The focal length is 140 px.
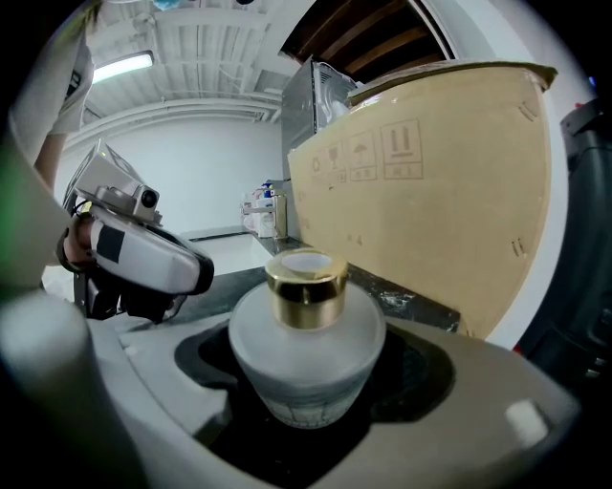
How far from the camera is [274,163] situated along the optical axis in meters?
2.383

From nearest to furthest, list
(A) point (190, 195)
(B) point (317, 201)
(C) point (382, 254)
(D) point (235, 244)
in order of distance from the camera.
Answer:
(C) point (382, 254) < (B) point (317, 201) < (D) point (235, 244) < (A) point (190, 195)

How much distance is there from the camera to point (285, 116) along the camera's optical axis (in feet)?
3.103

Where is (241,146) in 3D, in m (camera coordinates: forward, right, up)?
(2.019, -1.077, 1.609)

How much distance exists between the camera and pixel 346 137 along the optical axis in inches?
7.68

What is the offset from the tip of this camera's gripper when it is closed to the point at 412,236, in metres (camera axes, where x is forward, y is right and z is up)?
(0.056, 0.145, 0.062)

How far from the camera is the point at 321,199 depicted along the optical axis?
0.312 meters

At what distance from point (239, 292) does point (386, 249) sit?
0.233m

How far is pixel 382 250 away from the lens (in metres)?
0.213

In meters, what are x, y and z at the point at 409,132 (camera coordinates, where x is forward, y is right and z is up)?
(0.118, 0.118, 0.126)

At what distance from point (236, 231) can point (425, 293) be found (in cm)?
74.6

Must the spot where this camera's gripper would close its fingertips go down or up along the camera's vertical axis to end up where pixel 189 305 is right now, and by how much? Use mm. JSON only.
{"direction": "down", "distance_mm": 35}

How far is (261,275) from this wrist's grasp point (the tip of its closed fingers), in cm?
16.3

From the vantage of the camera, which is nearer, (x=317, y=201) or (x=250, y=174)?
(x=317, y=201)

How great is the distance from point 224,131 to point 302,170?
2562mm

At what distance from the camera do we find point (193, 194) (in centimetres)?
181.5

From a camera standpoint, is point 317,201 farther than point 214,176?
No

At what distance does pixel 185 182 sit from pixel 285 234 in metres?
2.289

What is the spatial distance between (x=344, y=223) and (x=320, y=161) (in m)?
0.137

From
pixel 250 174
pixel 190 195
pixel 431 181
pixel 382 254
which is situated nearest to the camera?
pixel 431 181

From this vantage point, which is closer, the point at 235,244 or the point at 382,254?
the point at 382,254

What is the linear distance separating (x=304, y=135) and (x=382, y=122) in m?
0.850

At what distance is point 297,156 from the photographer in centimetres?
35.3

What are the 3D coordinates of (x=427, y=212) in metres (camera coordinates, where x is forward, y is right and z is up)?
(0.137, 0.142, 0.036)

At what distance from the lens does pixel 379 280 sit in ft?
0.723

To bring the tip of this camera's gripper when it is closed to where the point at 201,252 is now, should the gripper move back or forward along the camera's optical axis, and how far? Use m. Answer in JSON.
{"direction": "back", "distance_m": 0.019}

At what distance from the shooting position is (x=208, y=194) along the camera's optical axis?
76.22 inches
